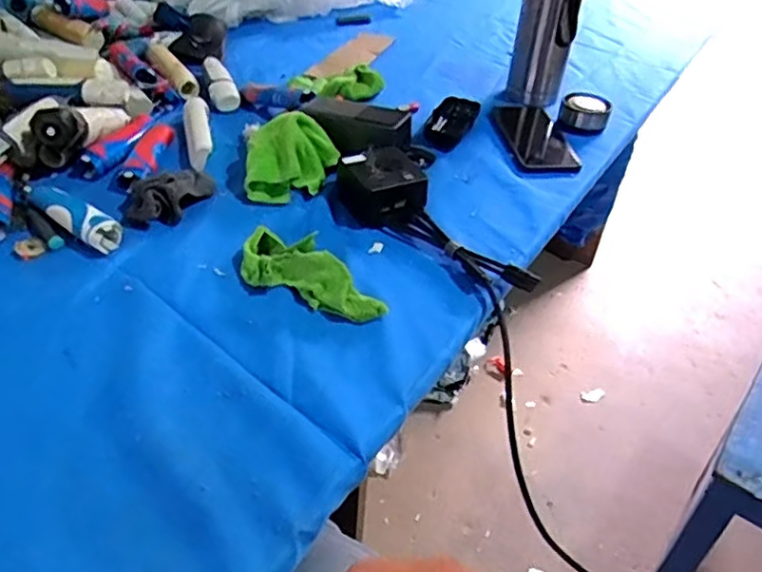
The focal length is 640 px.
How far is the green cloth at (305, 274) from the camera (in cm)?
58.1
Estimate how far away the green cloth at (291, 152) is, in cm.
70.6
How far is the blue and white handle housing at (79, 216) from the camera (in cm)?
63.3
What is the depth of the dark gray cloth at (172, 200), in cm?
67.0
